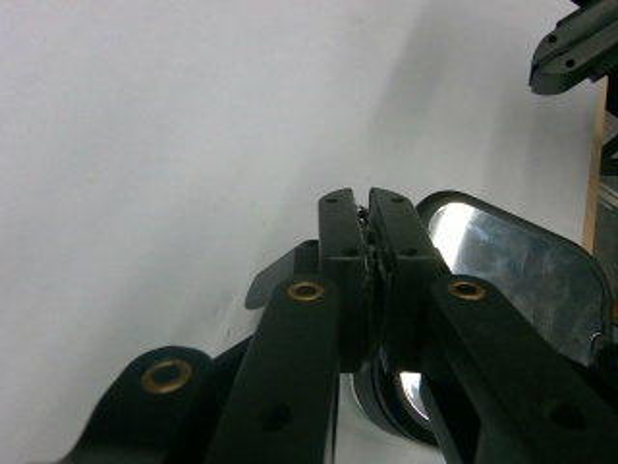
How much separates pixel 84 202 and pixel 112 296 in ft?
0.139

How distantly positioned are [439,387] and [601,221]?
4.459ft

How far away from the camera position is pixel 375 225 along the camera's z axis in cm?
10.1

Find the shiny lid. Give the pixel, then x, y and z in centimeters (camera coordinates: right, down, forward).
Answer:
(512,261), at (5.6, 0.8, 11.2)

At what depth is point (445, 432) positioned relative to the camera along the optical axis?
0.231 ft

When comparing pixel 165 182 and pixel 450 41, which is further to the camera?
pixel 450 41

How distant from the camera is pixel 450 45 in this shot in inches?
11.21

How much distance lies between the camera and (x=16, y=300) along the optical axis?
0.530ft

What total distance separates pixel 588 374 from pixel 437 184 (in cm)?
19.2

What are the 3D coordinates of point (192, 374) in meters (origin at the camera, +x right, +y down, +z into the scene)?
(-0.017, 0.021, 0.061)

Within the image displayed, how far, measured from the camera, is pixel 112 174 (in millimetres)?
187

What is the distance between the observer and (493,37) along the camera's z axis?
302 mm

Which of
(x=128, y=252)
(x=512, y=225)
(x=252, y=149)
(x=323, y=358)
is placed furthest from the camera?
(x=252, y=149)

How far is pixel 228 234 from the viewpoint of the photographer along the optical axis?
0.637ft

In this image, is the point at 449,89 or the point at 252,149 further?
the point at 449,89

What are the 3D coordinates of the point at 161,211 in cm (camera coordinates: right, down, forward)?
(-6.5, -0.9, 18.9)

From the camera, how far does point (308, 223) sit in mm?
208
